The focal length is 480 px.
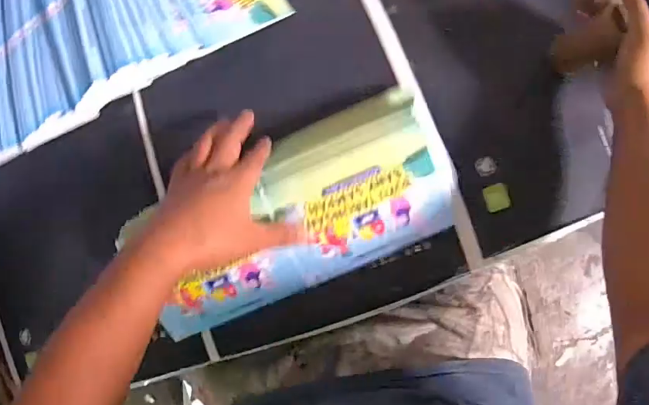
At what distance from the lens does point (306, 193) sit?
0.423 m

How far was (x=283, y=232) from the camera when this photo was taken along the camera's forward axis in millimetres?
394

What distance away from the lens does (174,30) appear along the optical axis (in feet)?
1.510

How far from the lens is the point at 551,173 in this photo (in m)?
0.461

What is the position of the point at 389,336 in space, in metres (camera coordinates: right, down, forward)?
(0.069, 0.142, 0.490)

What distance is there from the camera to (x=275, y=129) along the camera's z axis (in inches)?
18.12

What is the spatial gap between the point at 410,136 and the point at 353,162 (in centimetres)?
5.6

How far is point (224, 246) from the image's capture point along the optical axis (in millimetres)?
356

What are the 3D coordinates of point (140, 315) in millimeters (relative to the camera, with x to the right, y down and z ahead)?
(-132, 81, 319)

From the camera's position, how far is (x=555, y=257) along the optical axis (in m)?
1.177

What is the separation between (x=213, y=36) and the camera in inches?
18.45

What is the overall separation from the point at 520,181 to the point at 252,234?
273 millimetres

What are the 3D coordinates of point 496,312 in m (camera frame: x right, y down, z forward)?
(0.186, 0.117, 0.481)

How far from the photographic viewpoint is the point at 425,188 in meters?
0.436
